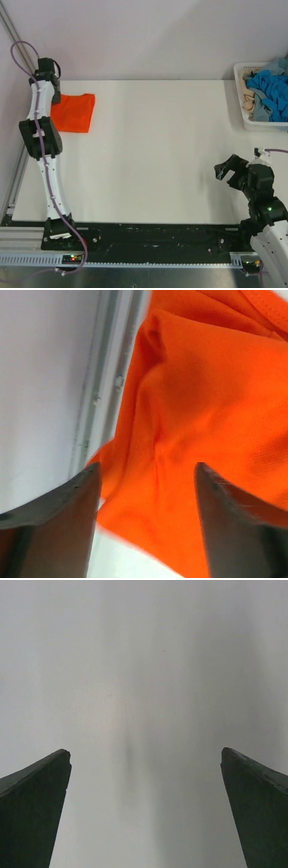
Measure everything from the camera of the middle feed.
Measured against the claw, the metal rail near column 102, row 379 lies left.
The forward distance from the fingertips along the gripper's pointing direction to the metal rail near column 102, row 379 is 11 cm.
